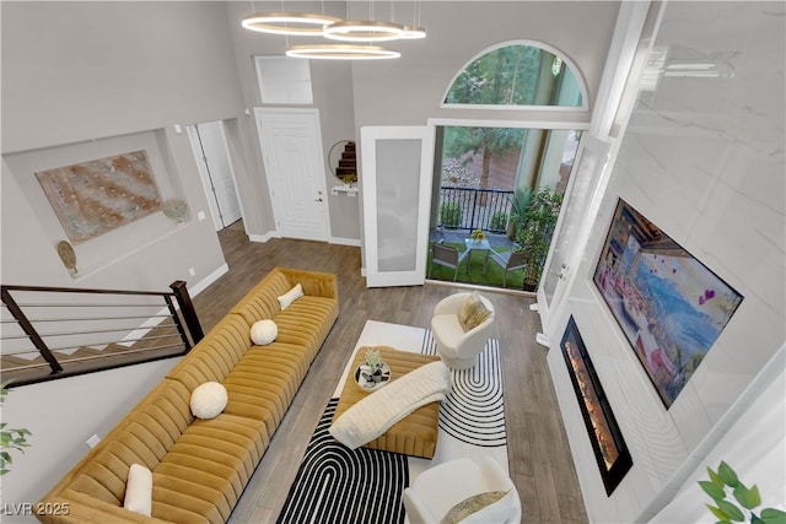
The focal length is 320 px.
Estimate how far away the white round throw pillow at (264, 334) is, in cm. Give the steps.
Opposite edges: (249, 332), (278, 332)
True size ≈ 31.3 cm
Size in pixels = 278 - 249 = 29 px
Depth = focal length · true size / size in pixels = 320 · 31.3 / 29 = 345.4 cm
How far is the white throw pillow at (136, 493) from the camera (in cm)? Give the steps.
Opposite edges: (144, 465), (137, 513)
True size ≈ 31.9 cm
Size in pixels = √((144 - 137)² + (513 - 465)²) = 49 px
Depth = focal length · true size / size in pixels = 320 · 31.9 / 49 = 208.3 cm
